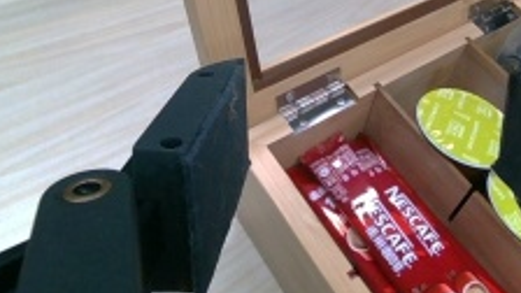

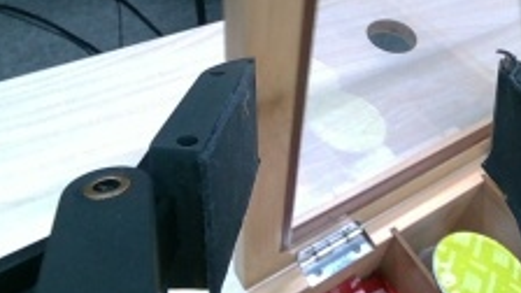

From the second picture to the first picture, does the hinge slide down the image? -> no
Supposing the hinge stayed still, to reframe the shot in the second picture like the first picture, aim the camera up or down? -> down
